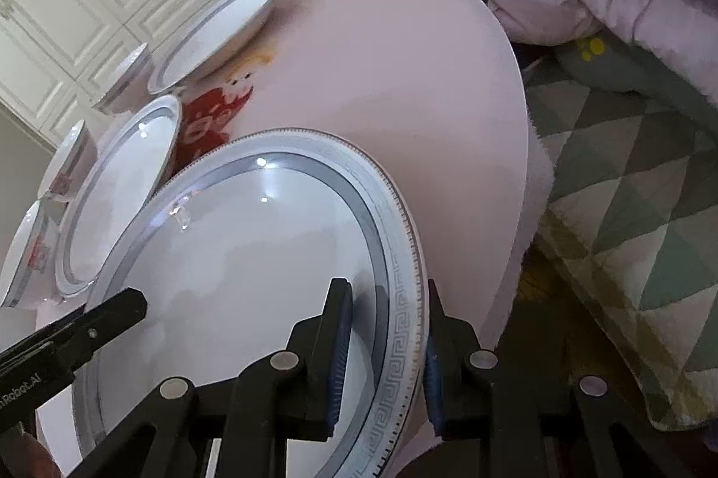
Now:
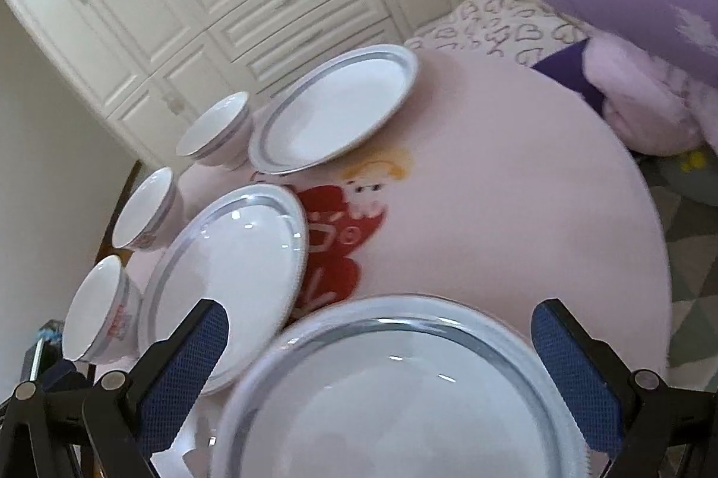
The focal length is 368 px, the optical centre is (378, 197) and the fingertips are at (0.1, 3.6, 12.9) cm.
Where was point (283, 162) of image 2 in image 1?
[172, 81]
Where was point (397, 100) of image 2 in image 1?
[265, 6]
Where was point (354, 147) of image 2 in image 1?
[232, 53]
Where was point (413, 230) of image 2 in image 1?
[273, 93]
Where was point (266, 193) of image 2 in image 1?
[158, 105]
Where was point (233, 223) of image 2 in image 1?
[133, 144]
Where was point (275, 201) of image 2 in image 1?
[163, 108]
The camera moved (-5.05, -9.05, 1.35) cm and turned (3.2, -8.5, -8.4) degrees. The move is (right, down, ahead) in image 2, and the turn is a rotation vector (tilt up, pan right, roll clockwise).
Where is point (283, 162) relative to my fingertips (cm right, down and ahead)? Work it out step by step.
Match in image 1: (172, 81)
Lens distortion: too large to triangulate
Estimated depth ≈ 35.6 cm
Right of the camera ≈ -9.4 cm
Down from the camera ≈ -3.5 cm
From the fingertips = (right, down, depth) - fingertips = (-9.4, -3.5, 35.6) - (0.1, 3.6, 12.9) = (-9.5, -7.1, 22.7) cm
Between the fingers? no
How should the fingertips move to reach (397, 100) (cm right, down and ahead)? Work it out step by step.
Match in image 1: (265, 6)
Lens distortion: too large to triangulate
Estimated depth ≈ 31.5 cm
Right of the camera ≈ 1.7 cm
Down from the camera ≈ -8.5 cm
From the fingertips = (right, down, depth) - fingertips = (1.7, -8.5, 31.5) - (0.1, 3.6, 12.9) = (1.6, -12.1, 18.6) cm
Between the fingers? no
